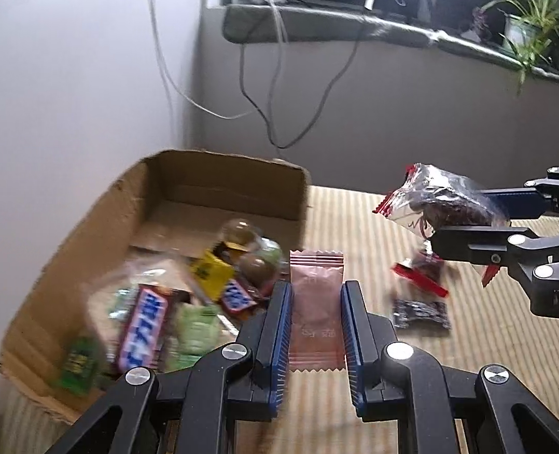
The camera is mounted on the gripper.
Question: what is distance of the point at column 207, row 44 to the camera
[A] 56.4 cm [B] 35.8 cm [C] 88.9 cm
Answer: [A] 56.4 cm

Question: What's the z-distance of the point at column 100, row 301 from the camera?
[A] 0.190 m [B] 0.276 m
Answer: [A] 0.190 m

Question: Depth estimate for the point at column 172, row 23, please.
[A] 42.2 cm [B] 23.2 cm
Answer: [A] 42.2 cm

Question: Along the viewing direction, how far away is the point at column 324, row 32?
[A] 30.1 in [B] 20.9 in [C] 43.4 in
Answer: [B] 20.9 in

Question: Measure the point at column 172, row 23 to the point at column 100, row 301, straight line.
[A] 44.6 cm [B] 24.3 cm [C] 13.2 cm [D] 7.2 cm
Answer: [A] 44.6 cm

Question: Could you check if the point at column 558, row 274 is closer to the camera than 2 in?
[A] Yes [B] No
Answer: [B] No

